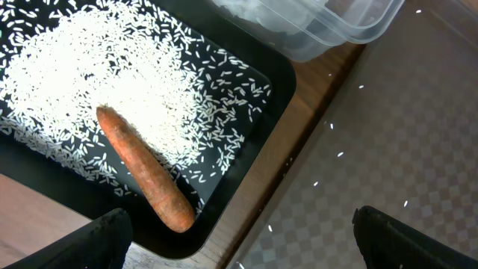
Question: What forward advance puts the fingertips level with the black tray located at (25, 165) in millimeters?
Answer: 94

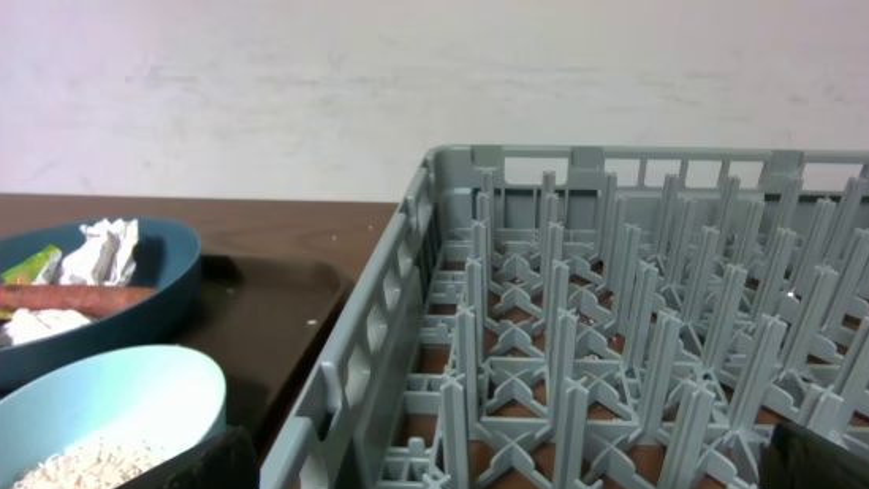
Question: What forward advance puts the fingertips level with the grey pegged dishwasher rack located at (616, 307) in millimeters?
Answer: 277

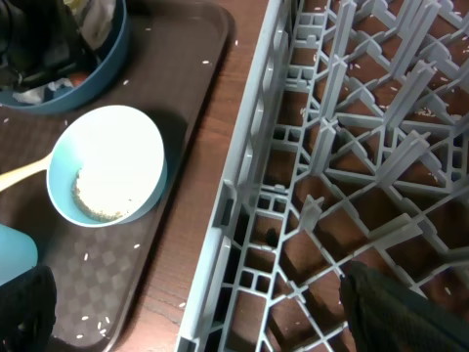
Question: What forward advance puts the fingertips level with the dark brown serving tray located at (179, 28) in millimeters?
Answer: 354

